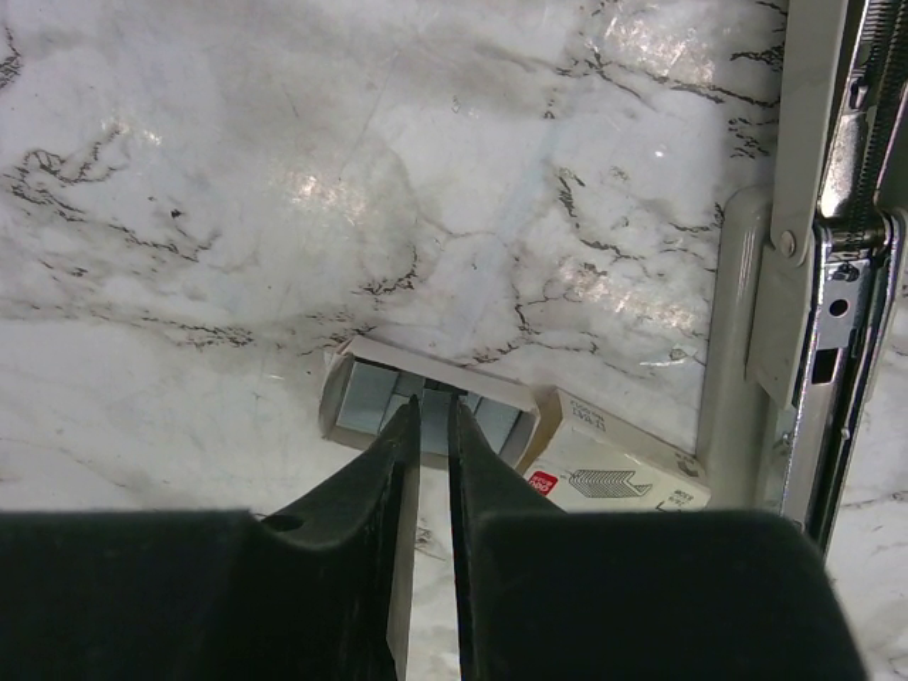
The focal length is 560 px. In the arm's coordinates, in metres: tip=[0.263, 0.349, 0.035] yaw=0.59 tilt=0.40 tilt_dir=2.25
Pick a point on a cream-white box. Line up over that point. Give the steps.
Cream-white box: pixel (588, 460)
Where the gripper would land: (437, 400)
Offset right in the picture: about 0.043 m
Offset up in the picture: about -0.018 m
Picture right, in the arm's axes = (cos(yaw), sin(yaw)) = (cos(0.59), sin(0.59)) = (0.831, 0.556)
Picture up, in the arm's axes = (-sin(yaw), cos(yaw)) = (-0.556, 0.831)
Move = offset right * picture right + offset up * picture up = 0.043 * (0.831, 0.556) + (-0.018) * (-0.556, 0.831) = (0.046, 0.009) m
Target = tip + move = (0.263, 0.349) + (0.046, 0.009) = (0.309, 0.358) m
Length of the move = sqrt(0.046^2 + 0.009^2) = 0.047 m
Lined up already (within 0.02 m)? 0.047 >= 0.02, so no
